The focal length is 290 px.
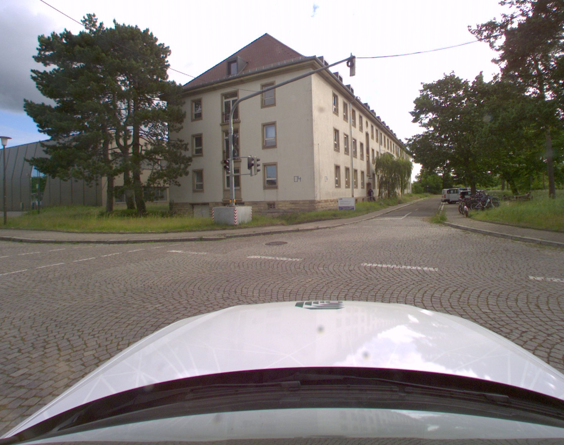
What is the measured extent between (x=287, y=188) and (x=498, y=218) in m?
15.4

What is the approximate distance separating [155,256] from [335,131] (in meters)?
22.3

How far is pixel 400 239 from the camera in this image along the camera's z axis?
936 cm

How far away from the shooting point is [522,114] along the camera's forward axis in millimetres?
9799

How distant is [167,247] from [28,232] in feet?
35.4

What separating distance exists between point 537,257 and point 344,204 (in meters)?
15.8

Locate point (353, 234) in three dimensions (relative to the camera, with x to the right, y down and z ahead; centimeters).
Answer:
(274, 44, 1087)

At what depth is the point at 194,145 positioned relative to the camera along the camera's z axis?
2938 centimetres

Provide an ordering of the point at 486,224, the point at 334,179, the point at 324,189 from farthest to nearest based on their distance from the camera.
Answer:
the point at 334,179 → the point at 324,189 → the point at 486,224

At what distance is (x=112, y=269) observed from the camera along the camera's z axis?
23.8 feet

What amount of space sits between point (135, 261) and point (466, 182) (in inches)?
1110

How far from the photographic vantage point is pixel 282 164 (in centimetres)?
2414

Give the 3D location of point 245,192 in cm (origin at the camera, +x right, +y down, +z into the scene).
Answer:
(-317, -267, 2646)

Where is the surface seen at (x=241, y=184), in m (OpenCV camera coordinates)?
(-3.55, -3.45, 26.60)

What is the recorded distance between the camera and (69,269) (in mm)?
7433

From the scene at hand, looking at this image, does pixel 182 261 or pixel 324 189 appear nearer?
pixel 182 261

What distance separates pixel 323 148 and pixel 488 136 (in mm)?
14735

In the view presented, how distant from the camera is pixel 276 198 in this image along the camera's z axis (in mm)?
24801

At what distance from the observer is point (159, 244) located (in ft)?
39.4

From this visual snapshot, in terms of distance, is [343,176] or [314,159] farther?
[343,176]

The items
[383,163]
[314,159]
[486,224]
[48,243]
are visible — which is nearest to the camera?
[486,224]

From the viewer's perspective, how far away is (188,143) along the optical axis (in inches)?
1165

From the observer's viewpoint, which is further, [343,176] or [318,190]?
[343,176]
